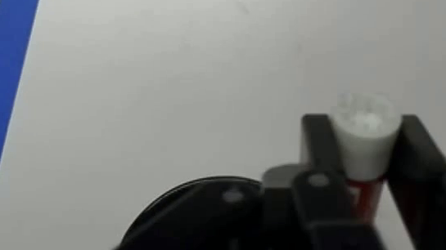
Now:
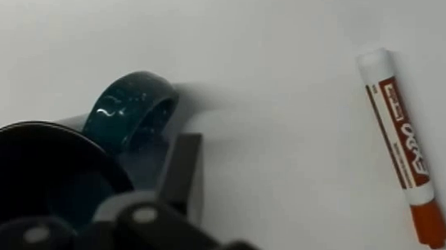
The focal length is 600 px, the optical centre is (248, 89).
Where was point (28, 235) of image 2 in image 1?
on the gripper
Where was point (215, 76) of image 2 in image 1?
hidden
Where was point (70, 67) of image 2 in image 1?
[224, 131]
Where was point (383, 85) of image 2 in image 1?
out of view
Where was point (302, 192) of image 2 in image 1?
out of view
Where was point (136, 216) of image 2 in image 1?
on the gripper
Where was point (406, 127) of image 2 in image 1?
out of view
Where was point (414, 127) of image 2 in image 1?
out of view
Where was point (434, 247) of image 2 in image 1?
out of view
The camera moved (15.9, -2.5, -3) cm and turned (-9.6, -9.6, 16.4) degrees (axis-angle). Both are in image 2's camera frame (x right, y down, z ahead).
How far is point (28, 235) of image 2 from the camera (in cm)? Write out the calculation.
Same point in image 1: it moves with the camera, so can't triangulate
Depth ~ 10.6 cm
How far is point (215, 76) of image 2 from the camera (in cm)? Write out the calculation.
Same point in image 1: hidden, so can't triangulate
Depth ~ 37.0 cm
